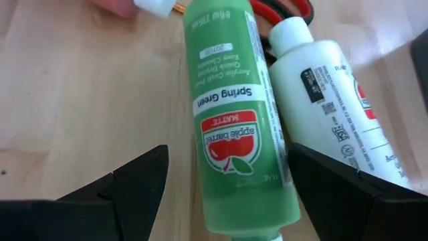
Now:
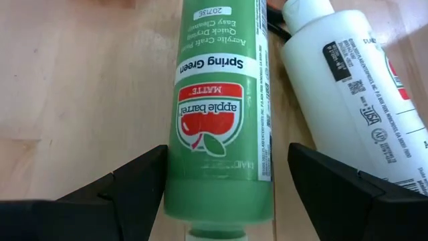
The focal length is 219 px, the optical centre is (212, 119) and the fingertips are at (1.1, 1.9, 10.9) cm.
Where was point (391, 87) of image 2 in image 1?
[358, 108]
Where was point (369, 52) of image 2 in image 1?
[340, 78]
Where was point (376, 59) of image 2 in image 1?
[346, 84]
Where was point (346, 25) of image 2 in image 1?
[320, 54]
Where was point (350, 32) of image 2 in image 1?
[323, 60]
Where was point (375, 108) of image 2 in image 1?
[344, 127]
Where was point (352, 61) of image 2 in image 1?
[325, 86]
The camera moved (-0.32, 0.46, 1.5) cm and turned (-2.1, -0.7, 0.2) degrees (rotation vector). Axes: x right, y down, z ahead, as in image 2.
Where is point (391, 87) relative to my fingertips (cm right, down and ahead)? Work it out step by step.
Same point in image 1: (358, 108)
Lens distortion: small
Without the rotation = (358, 108) rotated by (2.1, 0.7, -0.2) degrees = (362, 99)
Shift in x = 362 − 391 = -29 px
Pixels from centre = 362 − 212 = 150 px
Depth = (focal length × move right − pixels from centre × move ahead) / shift = (219 × (-0.32) − 150 × 1.5) / (-29) = (-70.08 − 225) / (-29) = -295.08 / (-29) = 10.2 cm
Right of the camera ≈ 8.5 cm
Down from the camera ≈ -1.5 cm
Offset = (right, down, depth) − fingertips = (8.5, -1.5, 10.2) − (1.1, 1.9, 10.9) = (7.4, -3.4, -0.7) cm
Would closing now pinch that exact spot? no
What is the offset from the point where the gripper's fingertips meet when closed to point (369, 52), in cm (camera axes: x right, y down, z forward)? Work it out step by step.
Same point in image 1: (340, 78)
Lens distortion: small
Without the rotation = (340, 78) rotated by (2.1, 0.7, -0.2) degrees = (344, 69)
Shift in x = 344 − 369 = -25 px
Pixels from centre = 344 − 212 = 132 px
Depth = (focal length × move right − pixels from centre × move ahead) / shift = (219 × (-0.32) − 132 × 1.5) / (-25) = (-70.08 − 198) / (-25) = -268.08 / (-25) = 10.7 cm
Right of the camera = (x − centre x) × depth / focal length = (369 − 212) × 10.7 / 219 = 7.7 cm
Down from the camera = (y − centre y) × depth / focal length = (52 − 119) × 10.7 / 219 = -3.3 cm
Offset = (right, down, depth) − fingertips = (7.7, -3.3, 10.7) − (1.1, 1.9, 10.9) = (6.6, -5.2, -0.2) cm
Would closing now pinch that exact spot? no
